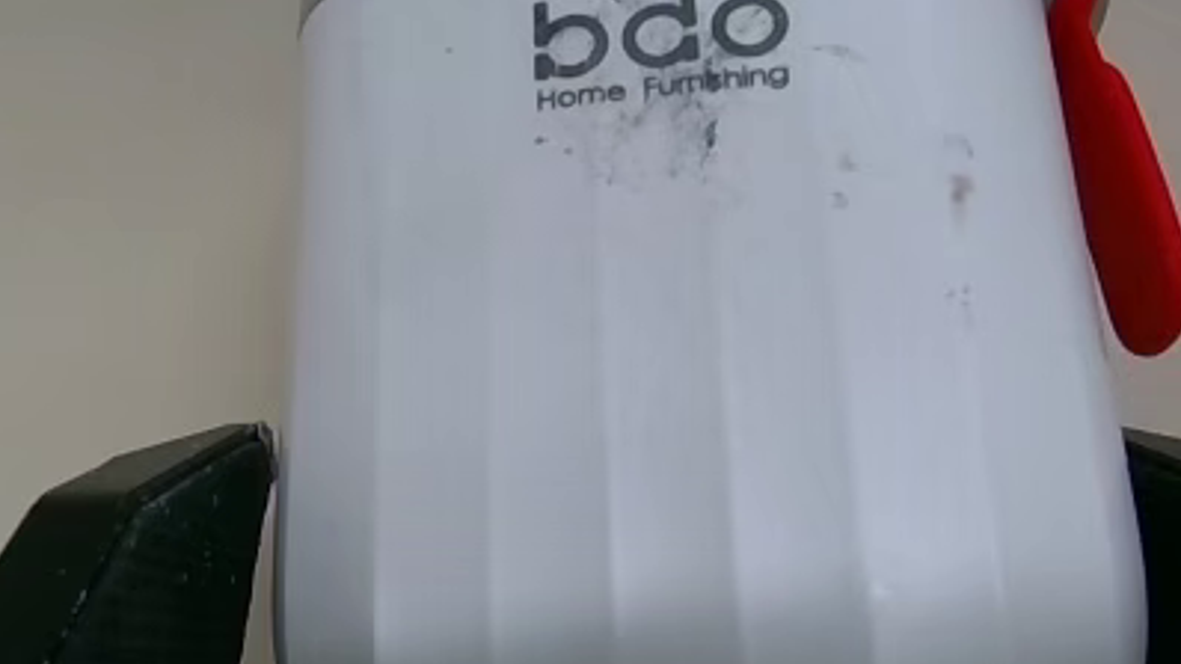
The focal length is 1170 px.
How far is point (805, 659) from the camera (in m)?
0.069
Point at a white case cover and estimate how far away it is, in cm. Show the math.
Position in the image: (707, 404)
Edge pixels: (287, 412), (1107, 364)
Size in the image = √((1107 − 287)² + (412 − 364)²) = 821 px
Physical size ≈ 5.7 cm
Distance = focal length × physical size ÷ size in the image = 1170 × 5.7 ÷ 821 = 8.1 cm
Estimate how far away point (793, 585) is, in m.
0.070
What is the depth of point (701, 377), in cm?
7.6
